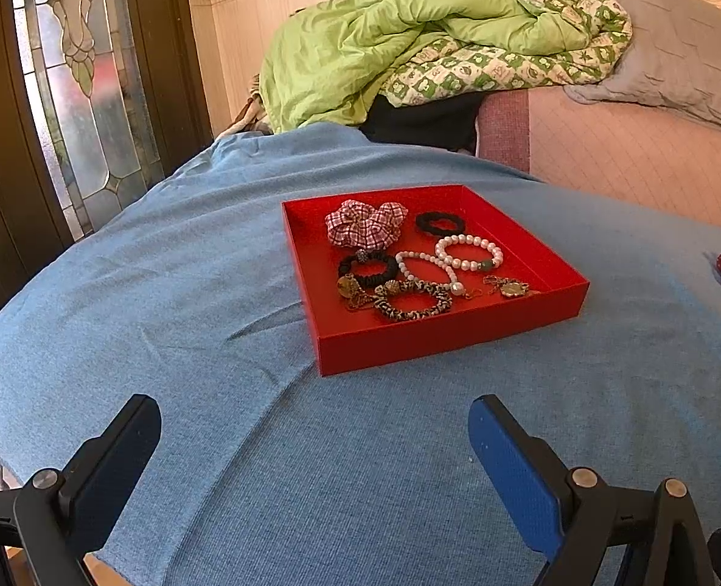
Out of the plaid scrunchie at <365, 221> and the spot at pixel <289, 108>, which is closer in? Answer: plaid scrunchie at <365, 221>
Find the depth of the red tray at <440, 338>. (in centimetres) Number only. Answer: 25.8
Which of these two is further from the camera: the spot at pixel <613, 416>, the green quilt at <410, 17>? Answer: green quilt at <410, 17>
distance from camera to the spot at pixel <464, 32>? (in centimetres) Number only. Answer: 60.1
